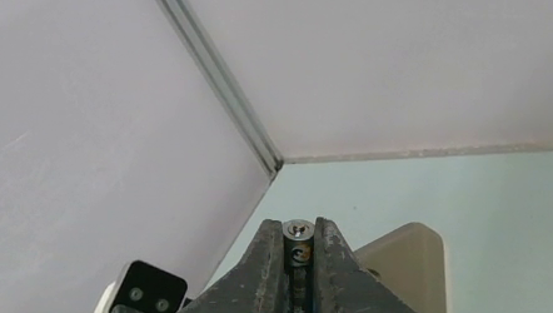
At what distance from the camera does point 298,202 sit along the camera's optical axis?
887 millimetres

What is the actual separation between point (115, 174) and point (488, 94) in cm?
53.7

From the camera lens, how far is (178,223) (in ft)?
2.851

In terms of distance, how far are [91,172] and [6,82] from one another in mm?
158

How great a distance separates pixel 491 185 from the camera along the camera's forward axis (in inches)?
28.01

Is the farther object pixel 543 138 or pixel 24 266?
pixel 543 138

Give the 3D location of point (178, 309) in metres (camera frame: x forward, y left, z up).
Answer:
(0.344, 0.062, -0.098)

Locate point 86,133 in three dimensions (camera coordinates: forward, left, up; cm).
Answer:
(75.5, 26.0, 3.1)

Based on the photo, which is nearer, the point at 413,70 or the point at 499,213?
the point at 499,213

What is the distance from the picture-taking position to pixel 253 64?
2.955ft

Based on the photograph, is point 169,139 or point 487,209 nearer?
point 487,209

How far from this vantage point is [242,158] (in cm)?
99.0

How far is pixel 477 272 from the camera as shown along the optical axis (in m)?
0.612

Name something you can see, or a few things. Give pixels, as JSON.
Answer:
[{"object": "tan remote control", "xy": [408, 271]}, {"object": "dark battery", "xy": [298, 284]}]

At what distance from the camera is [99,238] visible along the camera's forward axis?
2.496ft

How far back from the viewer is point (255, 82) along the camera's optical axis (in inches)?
36.47

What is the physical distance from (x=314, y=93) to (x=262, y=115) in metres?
0.135

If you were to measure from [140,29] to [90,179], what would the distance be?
0.797ft
